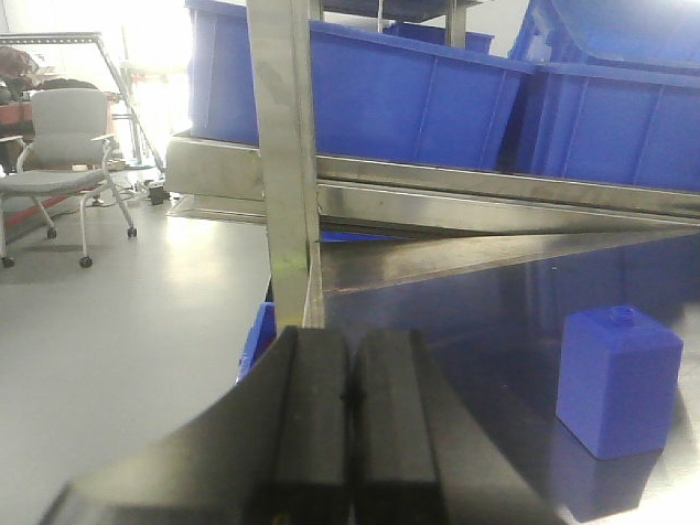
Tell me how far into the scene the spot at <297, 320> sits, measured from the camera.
683 millimetres.

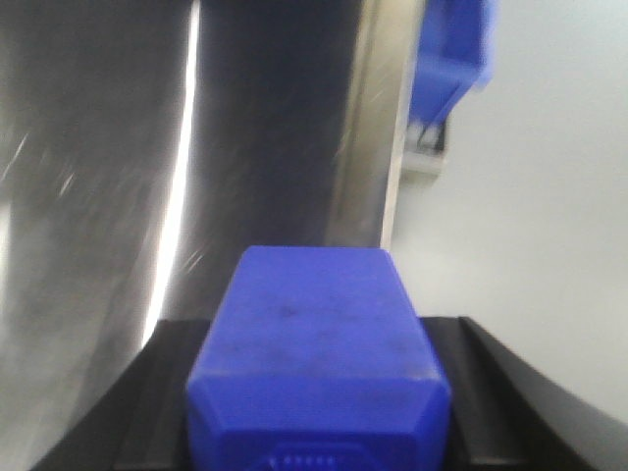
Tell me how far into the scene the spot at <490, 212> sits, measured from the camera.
1048 millimetres.

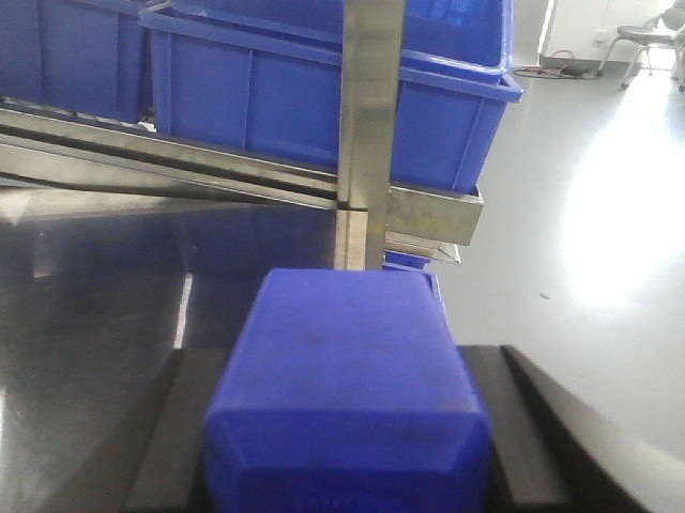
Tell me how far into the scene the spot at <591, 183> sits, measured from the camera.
2584 millimetres.

